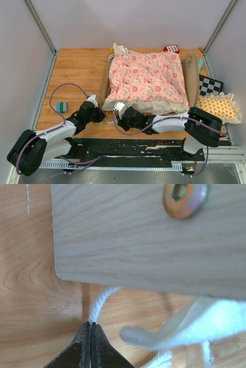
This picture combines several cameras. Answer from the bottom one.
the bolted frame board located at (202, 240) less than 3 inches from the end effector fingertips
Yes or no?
No.

